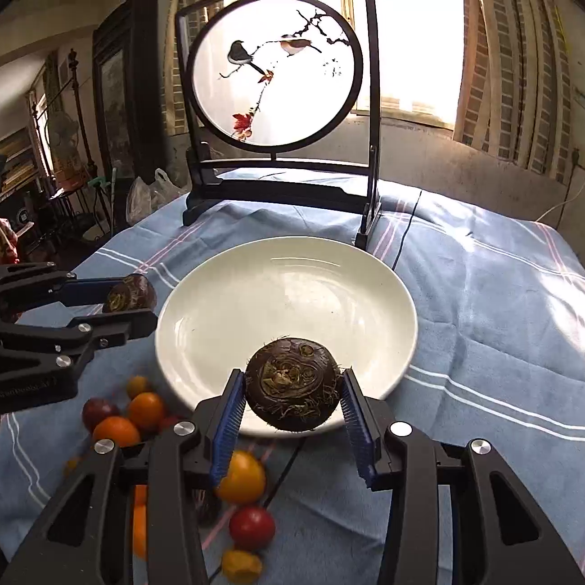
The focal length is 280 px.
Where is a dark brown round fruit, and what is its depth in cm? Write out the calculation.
Pixel: (293, 376)
Opposite edges: (245, 383), (338, 385)
Span in the image = sqrt((338 - 245)^2 + (385 - 383)^2) = 93 px
Physical span: about 3.8 cm
Depth = focal length * physical span / span in the image = 280 * 3.8 / 93 = 11.4 cm
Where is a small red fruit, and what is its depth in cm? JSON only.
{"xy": [250, 524], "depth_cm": 13.2}
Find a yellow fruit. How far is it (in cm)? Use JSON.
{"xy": [243, 484], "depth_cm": 15.1}
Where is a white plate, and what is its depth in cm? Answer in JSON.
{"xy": [328, 293], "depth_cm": 31.2}
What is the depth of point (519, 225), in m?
0.43
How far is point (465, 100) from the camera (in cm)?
54.4
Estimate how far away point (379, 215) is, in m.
0.47
